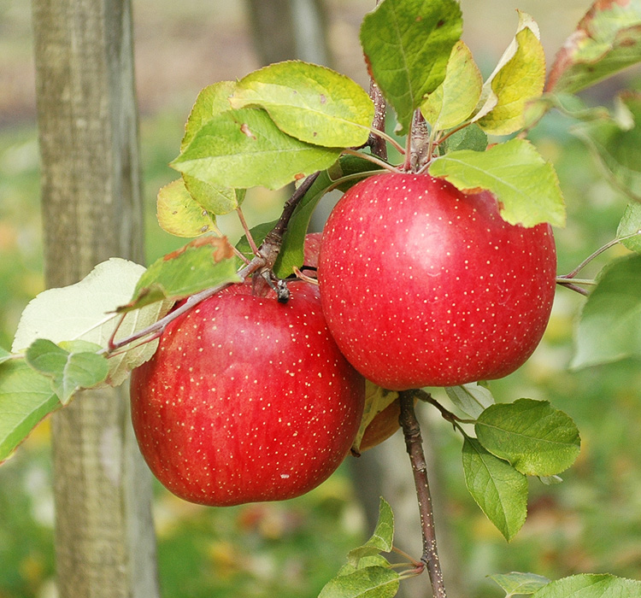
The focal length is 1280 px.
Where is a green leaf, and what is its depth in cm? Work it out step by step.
Position in the image: (250, 152)
Endpoints: (184, 150), (338, 155)
Size in pixels = √((338 - 184)² + (155 - 150)²) = 154 px
Actual size ≈ 5.1 cm
Depth = focal length · actual size / size in pixels = 1280 · 5.1 / 154 = 42.4 cm
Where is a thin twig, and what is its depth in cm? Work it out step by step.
Position in the image: (421, 491)
Endpoints: (406, 390), (438, 597)
Size in pixels = √((438 - 406)² + (597 - 390)²) = 209 px
Actual size ≈ 7.9 cm
Depth = focal length · actual size / size in pixels = 1280 · 7.9 / 209 = 48.4 cm
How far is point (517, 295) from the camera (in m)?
0.438
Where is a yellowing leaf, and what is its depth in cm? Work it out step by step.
Position in the image: (309, 103)
Endpoints: (239, 81), (371, 122)
Size in pixels = √((371 - 239)² + (122 - 81)²) = 138 px
Actual size ≈ 4.7 cm
Depth = focal length · actual size / size in pixels = 1280 · 4.7 / 138 = 43.6 cm
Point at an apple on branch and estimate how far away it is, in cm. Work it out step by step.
Position in the image: (432, 282)
Endpoints: (321, 246), (547, 321)
Size in pixels = √((547 - 321)² + (321 - 246)²) = 238 px
Actual size ≈ 8.1 cm
Depth = focal length · actual size / size in pixels = 1280 · 8.1 / 238 = 43.6 cm
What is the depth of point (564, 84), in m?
0.375
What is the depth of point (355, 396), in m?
0.491
